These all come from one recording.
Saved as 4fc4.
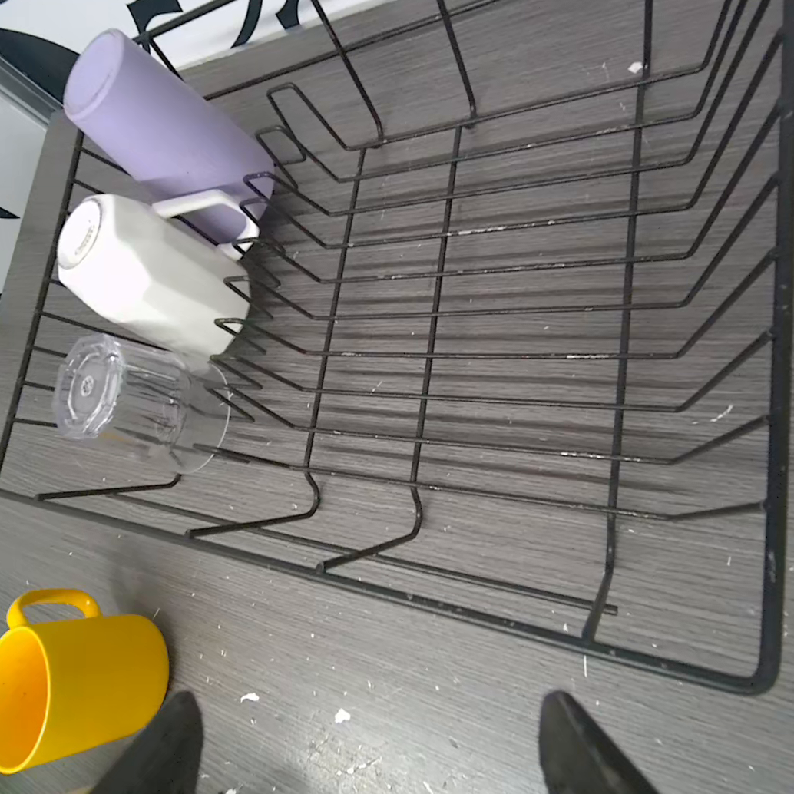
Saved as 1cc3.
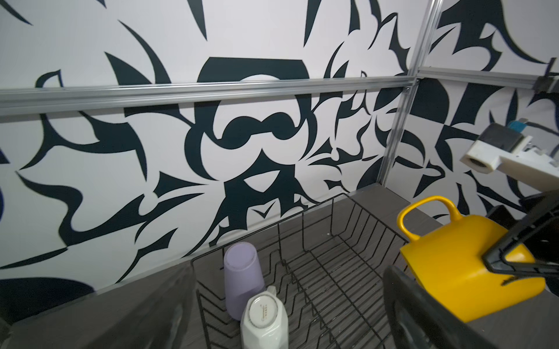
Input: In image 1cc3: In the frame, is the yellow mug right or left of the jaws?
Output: Right.
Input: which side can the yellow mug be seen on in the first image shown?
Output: Left.
